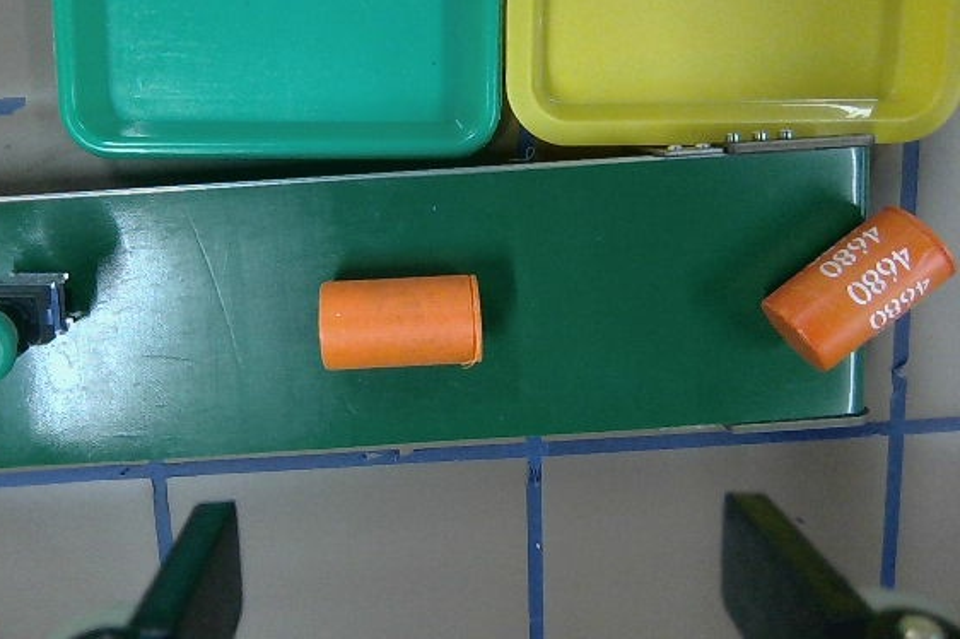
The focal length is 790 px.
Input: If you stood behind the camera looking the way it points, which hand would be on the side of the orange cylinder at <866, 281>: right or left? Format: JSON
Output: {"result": "right"}
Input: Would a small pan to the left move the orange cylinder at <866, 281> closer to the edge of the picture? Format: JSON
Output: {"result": "yes"}
